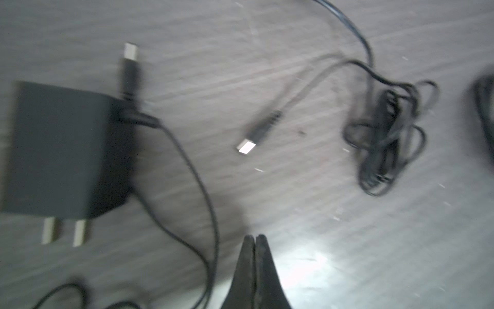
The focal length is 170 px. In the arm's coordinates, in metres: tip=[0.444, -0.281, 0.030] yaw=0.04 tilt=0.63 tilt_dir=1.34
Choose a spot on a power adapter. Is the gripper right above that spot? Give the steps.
Power adapter: at (71, 158)
Spot straight below the gripper: (246, 238)
Offset right in the image: about -0.080 m
Offset up in the image: about 0.043 m
Image right, in the arm's axes = (cos(yaw), sin(yaw)) = (cos(0.04), sin(0.04)) = (0.999, 0.040)
Image up, in the arm's axes = (-sin(yaw), cos(yaw)) = (-0.040, 0.999)
Move = offset right * image right + offset up * image up = -0.080 * (0.999, 0.040) + 0.043 * (-0.040, 0.999) = (-0.082, 0.040) m
Goal = tip + move = (0.444, -0.281) + (-0.082, 0.040) = (0.362, -0.241) m
Length of the move = sqrt((-0.082)^2 + 0.040^2) = 0.091 m
Lined up (within 0.02 m)? 0.091 >= 0.02, so no
